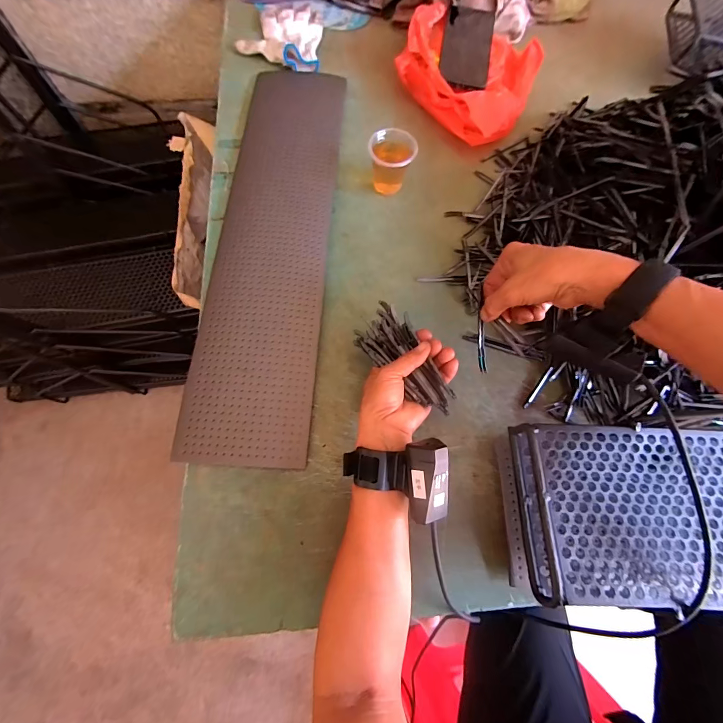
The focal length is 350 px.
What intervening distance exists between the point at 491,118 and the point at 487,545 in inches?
22.27

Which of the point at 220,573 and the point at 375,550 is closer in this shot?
the point at 375,550

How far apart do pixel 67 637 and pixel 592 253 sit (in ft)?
3.886

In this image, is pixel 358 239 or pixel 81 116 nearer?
pixel 358 239

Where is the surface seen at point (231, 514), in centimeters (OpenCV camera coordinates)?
(-13.5, 15.9, 36.4)

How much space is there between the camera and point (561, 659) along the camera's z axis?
0.383m

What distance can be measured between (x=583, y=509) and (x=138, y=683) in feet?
3.261

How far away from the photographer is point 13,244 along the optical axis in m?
0.868

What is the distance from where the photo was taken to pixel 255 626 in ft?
1.085

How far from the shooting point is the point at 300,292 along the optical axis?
16.86 inches

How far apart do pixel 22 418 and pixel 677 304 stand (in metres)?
1.305

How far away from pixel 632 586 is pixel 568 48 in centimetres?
80.6

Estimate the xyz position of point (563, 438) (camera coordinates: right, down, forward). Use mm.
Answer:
(187, 71, 325)

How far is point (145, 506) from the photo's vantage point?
0.882 m

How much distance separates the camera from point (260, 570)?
0.346m

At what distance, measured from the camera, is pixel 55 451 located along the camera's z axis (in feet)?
3.012

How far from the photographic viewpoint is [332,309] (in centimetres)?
44.6

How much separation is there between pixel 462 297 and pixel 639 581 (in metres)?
0.324

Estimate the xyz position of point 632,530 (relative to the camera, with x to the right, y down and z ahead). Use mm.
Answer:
(231, 144, 299)

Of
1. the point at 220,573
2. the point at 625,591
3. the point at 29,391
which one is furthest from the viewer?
the point at 29,391

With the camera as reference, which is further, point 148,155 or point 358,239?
point 148,155

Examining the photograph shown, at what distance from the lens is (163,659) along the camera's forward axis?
767mm

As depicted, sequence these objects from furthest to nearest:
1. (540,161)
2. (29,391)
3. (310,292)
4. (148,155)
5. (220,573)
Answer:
(148,155) > (29,391) > (540,161) > (310,292) > (220,573)
